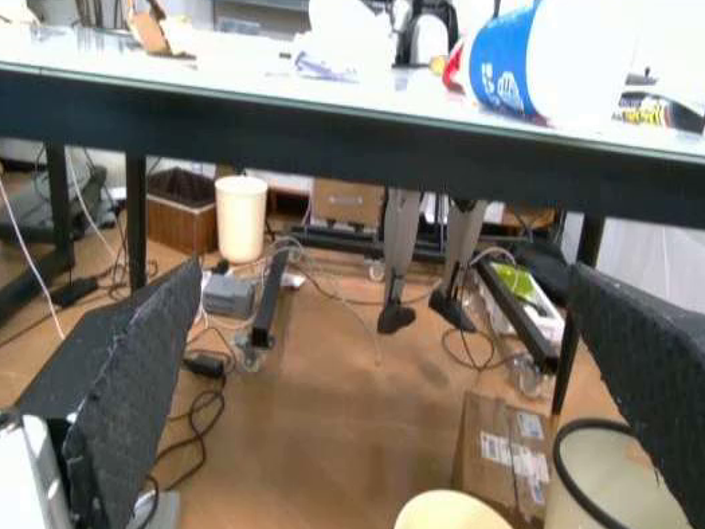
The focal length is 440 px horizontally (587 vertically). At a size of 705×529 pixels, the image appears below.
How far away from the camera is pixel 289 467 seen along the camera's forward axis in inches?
45.22

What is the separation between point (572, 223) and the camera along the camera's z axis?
2.409 meters

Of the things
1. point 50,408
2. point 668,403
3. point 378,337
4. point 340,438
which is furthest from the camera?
point 378,337

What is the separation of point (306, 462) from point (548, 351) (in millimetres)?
856

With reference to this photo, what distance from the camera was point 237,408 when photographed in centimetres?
129.6

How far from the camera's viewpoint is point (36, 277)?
1589 millimetres

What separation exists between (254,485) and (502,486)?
59.3cm

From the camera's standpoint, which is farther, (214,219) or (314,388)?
(214,219)

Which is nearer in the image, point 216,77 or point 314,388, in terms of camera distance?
point 216,77

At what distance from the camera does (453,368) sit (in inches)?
63.81

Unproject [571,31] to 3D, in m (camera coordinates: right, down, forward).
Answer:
(0.164, -0.130, 0.328)

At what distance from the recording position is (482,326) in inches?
75.24

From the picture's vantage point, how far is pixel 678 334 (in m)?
0.085

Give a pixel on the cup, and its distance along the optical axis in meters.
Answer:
(537,62), 0.328 meters

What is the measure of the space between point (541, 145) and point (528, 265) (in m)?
2.037

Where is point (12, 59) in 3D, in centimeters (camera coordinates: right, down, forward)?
(-25.0, -11.3, 31.0)

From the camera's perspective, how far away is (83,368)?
0.075 metres

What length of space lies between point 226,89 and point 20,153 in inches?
120.61
